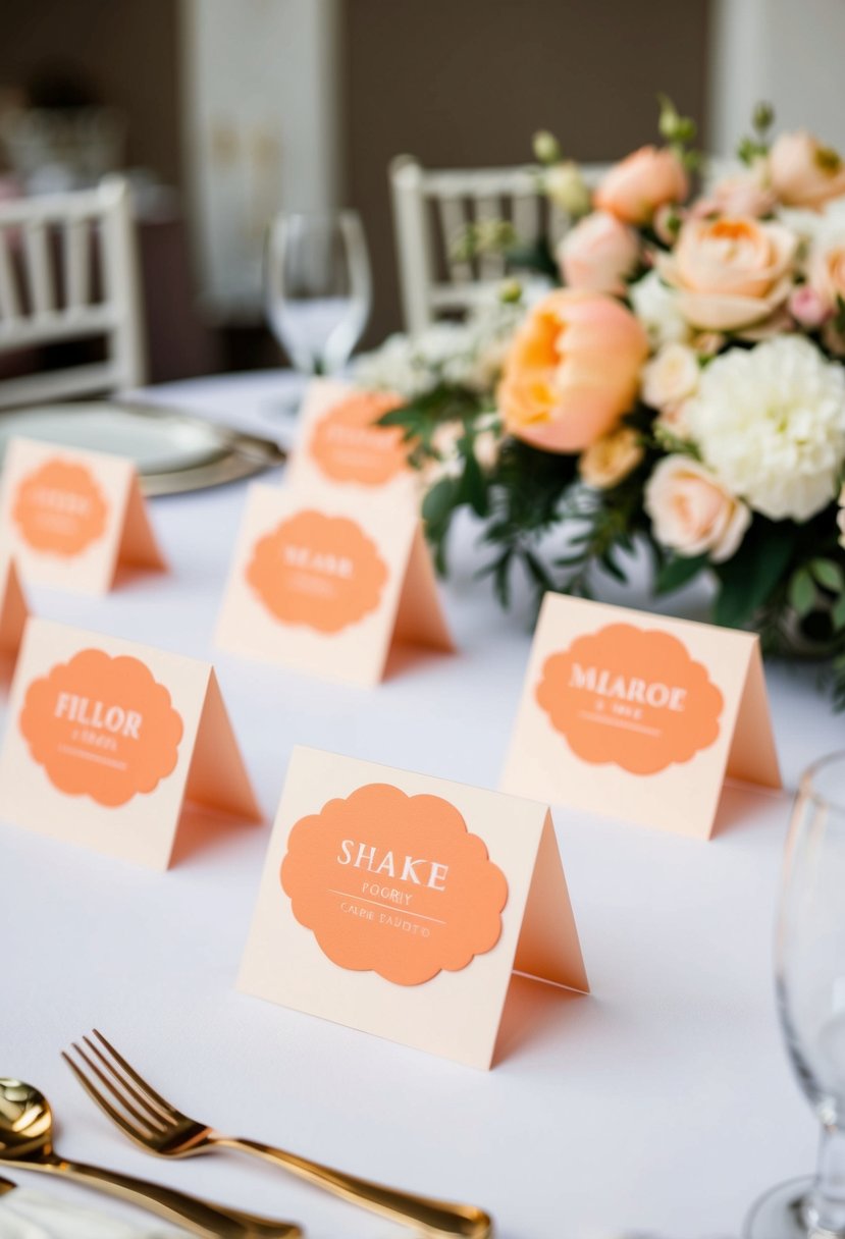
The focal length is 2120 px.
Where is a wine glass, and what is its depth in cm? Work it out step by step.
Pixel: (317, 286)
Edge pixels: (315, 212), (320, 373)
Size in the image = √((320 - 315)² + (373 - 212)²) = 161 px
Real size ≈ 11.3 cm
Distance = focal length · real size / size in the image = 2120 · 11.3 / 161 = 148.8 cm
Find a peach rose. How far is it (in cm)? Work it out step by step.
Pixel: (571, 371)
Edge pixels: (532, 442), (613, 298)
Size in the image = √((613 - 532)² + (442 - 298)²) = 165 px
Real size ≈ 8.3 cm
Distance = focal length · real size / size in the image = 2120 · 8.3 / 165 = 106.6 cm
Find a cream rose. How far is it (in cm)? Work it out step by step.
Pixel: (730, 271)
Edge pixels: (668, 282), (794, 254)
Size in the image = √((794 - 668)² + (282 - 254)²) = 129 px
Real size ≈ 6.4 cm
Distance = focal length · real size / size in the image = 2120 · 6.4 / 129 = 105.2 cm
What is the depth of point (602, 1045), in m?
0.814
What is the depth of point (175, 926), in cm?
88.0
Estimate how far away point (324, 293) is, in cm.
147.6
